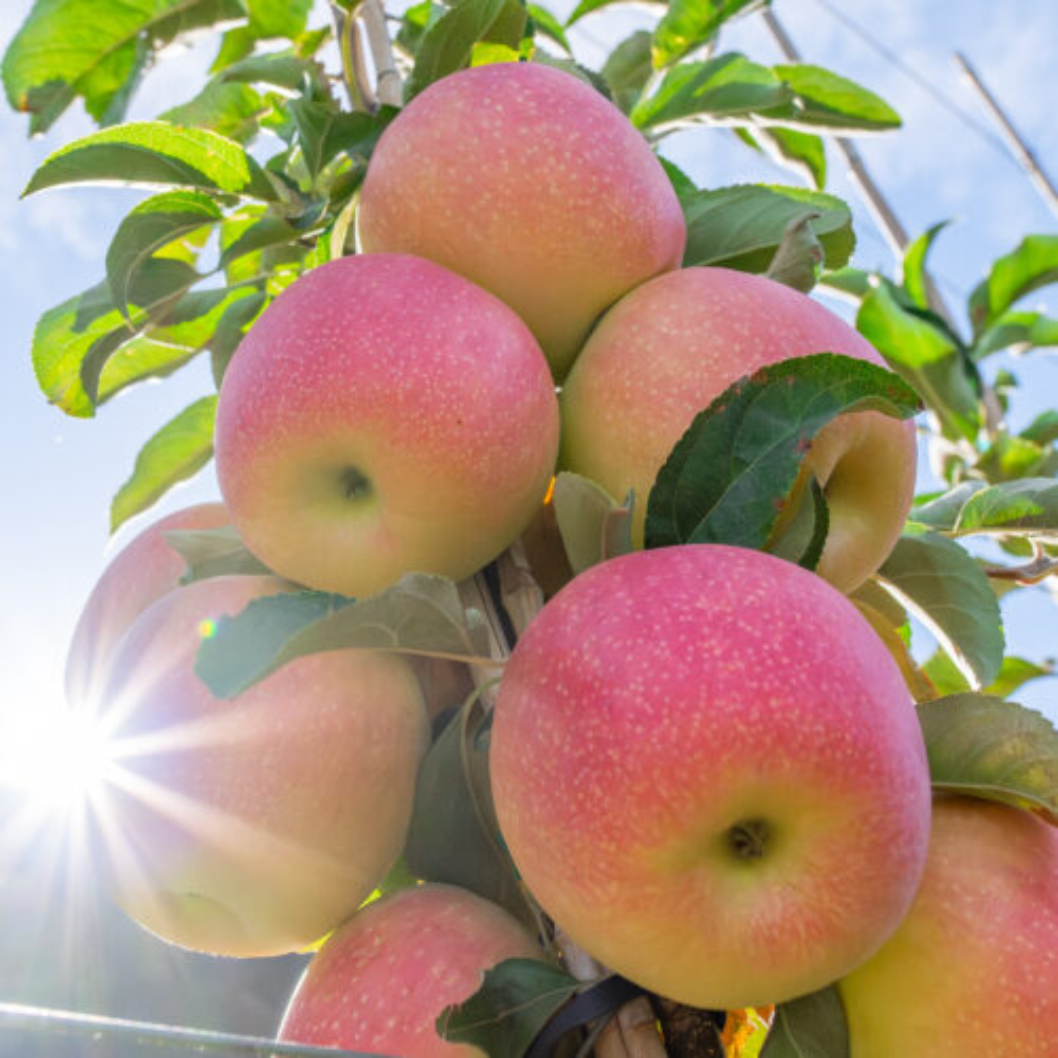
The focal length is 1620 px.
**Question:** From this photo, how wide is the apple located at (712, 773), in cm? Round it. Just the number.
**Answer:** 8

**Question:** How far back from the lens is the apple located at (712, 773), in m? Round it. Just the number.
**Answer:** 0.28

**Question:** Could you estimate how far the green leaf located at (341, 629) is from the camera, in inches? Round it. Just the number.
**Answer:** 13

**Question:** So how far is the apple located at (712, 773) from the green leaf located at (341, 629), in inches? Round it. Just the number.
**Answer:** 3

